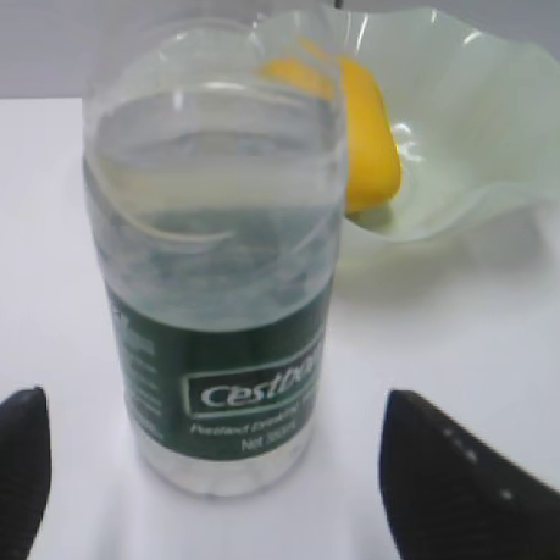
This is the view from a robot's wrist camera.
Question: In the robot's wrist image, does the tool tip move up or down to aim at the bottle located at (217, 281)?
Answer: up

